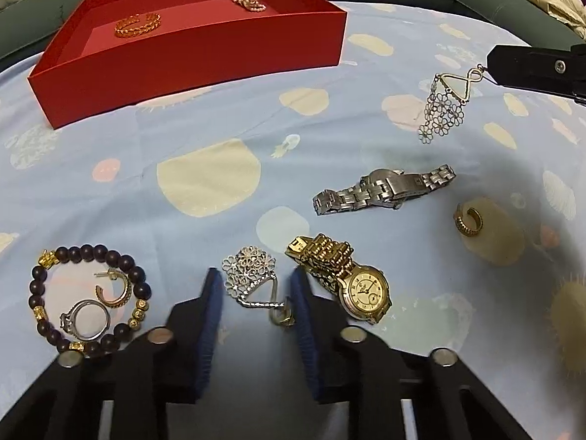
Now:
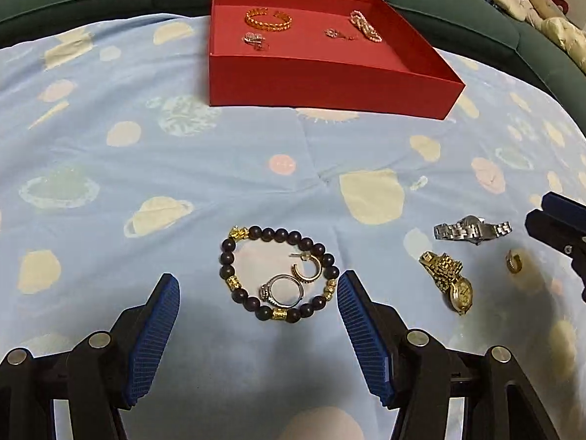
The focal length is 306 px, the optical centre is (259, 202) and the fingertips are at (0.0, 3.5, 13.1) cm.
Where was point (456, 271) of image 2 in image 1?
[343, 258]
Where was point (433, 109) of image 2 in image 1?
[318, 55]
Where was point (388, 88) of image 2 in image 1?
[246, 44]
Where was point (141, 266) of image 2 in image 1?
out of view
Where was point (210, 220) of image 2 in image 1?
[22, 247]
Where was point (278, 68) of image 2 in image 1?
[106, 64]
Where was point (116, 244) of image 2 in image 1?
out of view
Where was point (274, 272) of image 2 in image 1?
[79, 298]
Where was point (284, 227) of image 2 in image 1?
[89, 242]
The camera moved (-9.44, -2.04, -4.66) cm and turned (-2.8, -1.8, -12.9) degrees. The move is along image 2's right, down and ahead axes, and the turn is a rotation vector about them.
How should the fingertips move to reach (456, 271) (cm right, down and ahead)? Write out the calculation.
In image 1: (343, 258)
Lens distortion: too large to triangulate
Depth ≈ 16.6 cm
Right of the camera ≈ 12.9 cm
Down from the camera ≈ 4.5 cm
From the fingertips = (right, down, depth) − fingertips = (12.9, 4.5, 16.6) − (0.0, 3.5, 13.1) = (12.9, 1.0, 3.5) cm
Between the fingers? no
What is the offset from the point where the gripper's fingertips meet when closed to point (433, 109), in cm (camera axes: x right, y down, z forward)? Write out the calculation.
In image 1: (318, 55)
Lens distortion: too large to triangulate
Depth ≈ 25.4 cm
Right of the camera ≈ 17.0 cm
Down from the camera ≈ -9.1 cm
From the fingertips = (right, down, depth) − fingertips = (17.0, -9.1, 25.4) − (0.0, 3.5, 13.1) = (17.0, -12.6, 12.3) cm
Between the fingers? no
